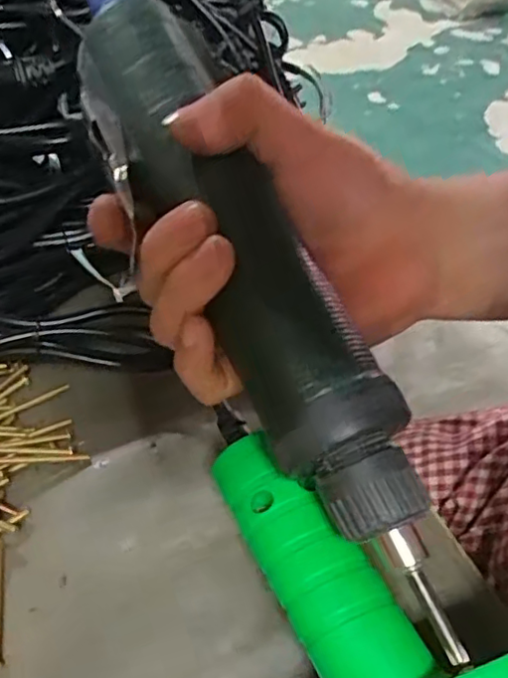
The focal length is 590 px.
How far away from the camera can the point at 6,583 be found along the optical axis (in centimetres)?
21.8

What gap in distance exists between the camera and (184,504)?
0.812 feet

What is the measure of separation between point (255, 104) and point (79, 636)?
19.7cm

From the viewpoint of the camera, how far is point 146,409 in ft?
0.927

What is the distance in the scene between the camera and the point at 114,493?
251 millimetres

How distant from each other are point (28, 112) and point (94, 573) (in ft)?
0.952

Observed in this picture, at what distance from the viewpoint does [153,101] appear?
0.717 ft

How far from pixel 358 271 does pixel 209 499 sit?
0.109 m

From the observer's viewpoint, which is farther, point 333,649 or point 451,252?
point 451,252

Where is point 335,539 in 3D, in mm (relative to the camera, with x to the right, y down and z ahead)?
(26, 66, 188)

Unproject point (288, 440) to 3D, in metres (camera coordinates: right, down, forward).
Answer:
(0.009, 0.032, 0.176)

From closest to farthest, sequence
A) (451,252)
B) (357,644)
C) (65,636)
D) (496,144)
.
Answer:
(357,644) → (65,636) → (451,252) → (496,144)

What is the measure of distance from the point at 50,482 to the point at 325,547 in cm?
13.7

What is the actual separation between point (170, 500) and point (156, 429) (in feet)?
0.133

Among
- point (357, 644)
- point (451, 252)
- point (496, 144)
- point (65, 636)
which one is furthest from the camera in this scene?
point (496, 144)

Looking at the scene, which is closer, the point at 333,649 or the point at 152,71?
the point at 333,649

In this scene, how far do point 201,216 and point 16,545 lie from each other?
0.517 feet

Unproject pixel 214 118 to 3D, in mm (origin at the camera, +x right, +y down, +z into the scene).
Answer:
(-15, -65, 199)

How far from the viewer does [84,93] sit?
8.90 inches

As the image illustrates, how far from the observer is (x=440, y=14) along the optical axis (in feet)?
8.021

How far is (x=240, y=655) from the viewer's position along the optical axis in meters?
0.202

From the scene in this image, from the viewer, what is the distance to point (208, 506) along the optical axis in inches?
9.70
